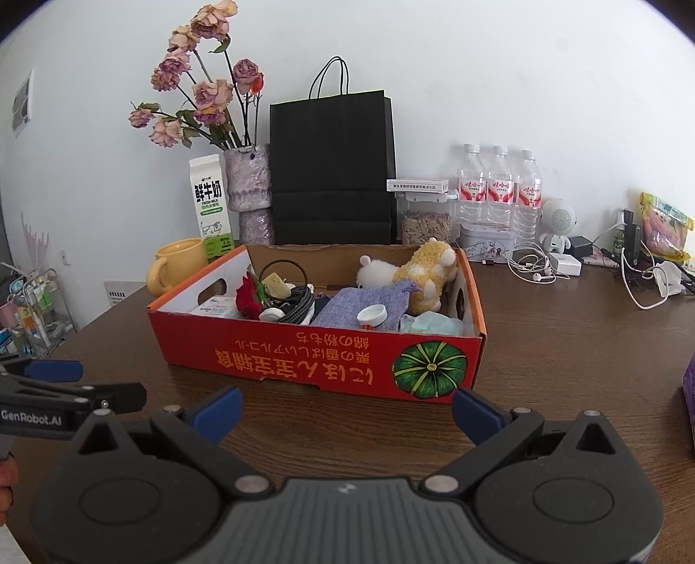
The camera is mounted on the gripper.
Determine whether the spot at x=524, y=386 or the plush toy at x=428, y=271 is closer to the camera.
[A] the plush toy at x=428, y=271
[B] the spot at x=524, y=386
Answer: [B] the spot at x=524, y=386
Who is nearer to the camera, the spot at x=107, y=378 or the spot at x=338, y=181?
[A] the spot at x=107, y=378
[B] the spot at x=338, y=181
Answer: [A] the spot at x=107, y=378
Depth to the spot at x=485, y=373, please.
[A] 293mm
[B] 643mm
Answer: [A] 293mm
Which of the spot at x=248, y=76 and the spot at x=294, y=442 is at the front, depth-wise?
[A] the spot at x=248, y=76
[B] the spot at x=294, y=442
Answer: [B] the spot at x=294, y=442
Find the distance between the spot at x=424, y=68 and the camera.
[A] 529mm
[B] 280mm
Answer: [A] 529mm
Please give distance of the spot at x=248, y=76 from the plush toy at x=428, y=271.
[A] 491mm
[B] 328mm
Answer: [A] 491mm
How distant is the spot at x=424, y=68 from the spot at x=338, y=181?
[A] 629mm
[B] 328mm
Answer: [B] 328mm
